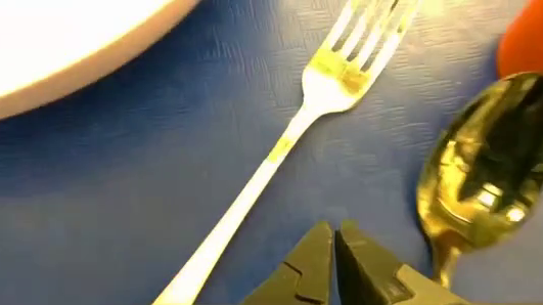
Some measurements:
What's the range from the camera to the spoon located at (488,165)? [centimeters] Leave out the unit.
11.6
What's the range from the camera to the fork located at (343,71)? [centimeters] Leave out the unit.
13.4
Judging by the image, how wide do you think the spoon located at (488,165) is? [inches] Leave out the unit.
1.5
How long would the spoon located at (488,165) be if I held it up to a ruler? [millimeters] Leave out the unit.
78
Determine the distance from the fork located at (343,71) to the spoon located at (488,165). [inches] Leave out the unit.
2.6
